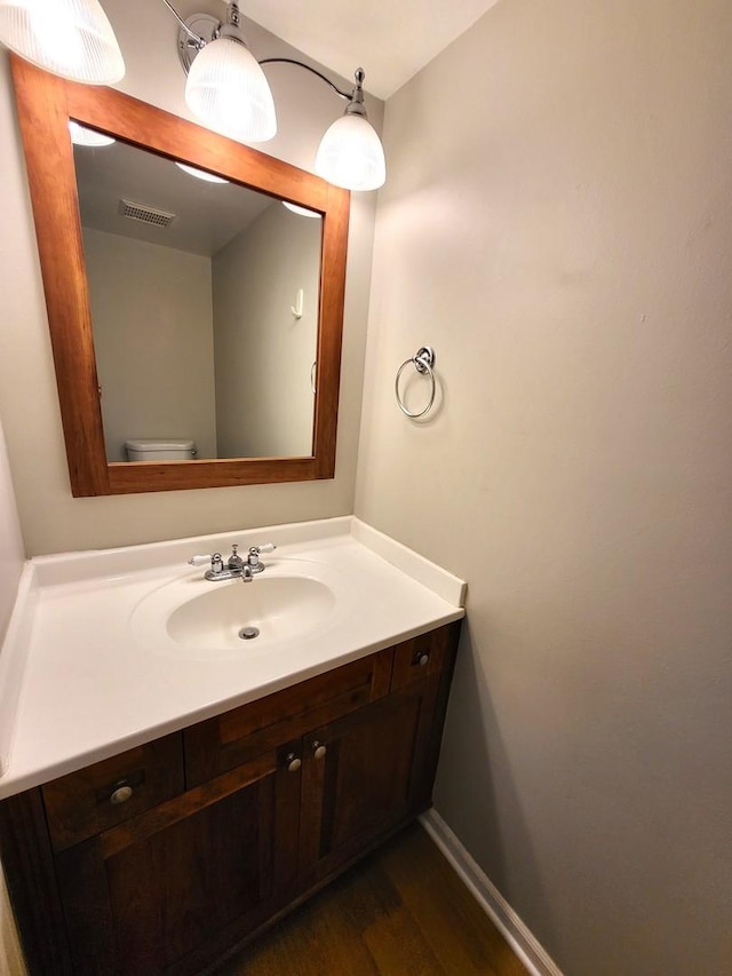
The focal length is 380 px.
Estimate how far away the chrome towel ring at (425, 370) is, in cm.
109.8
